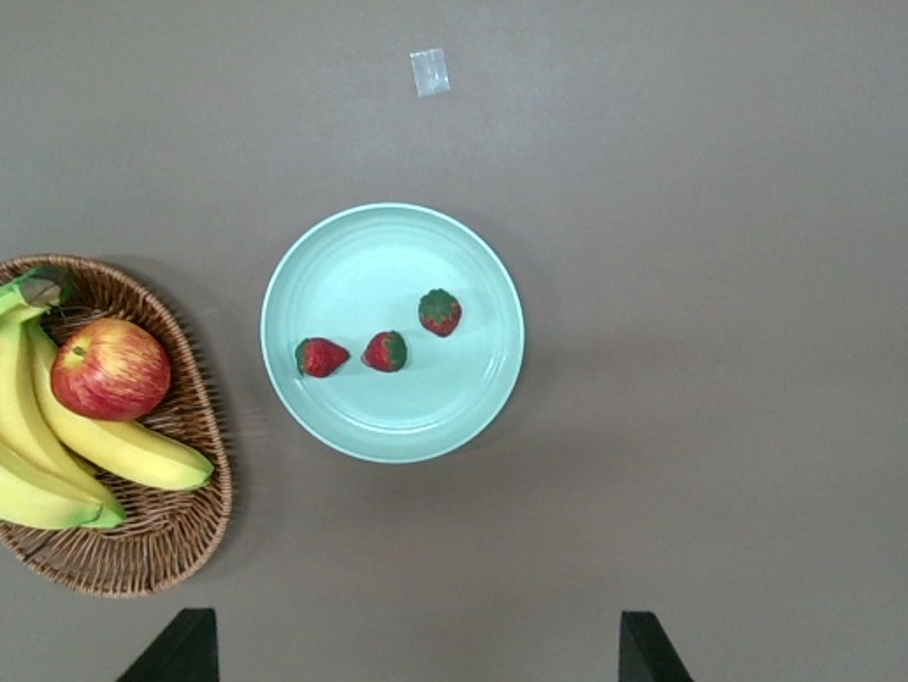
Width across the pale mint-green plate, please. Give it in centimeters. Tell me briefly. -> Probably around 20cm.
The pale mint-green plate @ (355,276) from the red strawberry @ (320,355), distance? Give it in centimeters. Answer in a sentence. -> I get 7cm.
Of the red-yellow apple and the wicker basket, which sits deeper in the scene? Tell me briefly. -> the wicker basket
